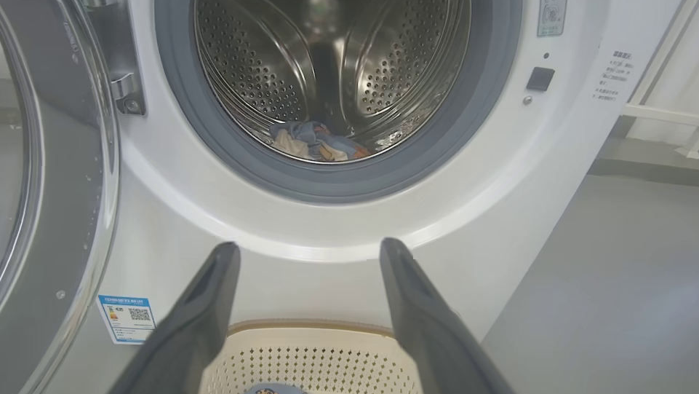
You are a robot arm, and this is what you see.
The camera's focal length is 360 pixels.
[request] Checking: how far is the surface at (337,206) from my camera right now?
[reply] 16.6 inches
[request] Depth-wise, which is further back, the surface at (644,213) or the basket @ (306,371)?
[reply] the surface at (644,213)
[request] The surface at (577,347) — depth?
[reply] 26.8 inches
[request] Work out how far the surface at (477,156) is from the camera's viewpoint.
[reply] 15.9 inches
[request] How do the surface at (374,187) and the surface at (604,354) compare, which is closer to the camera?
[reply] the surface at (374,187)
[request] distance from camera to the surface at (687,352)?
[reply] 28.0 inches
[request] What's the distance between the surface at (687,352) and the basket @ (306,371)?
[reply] 29.0 inches
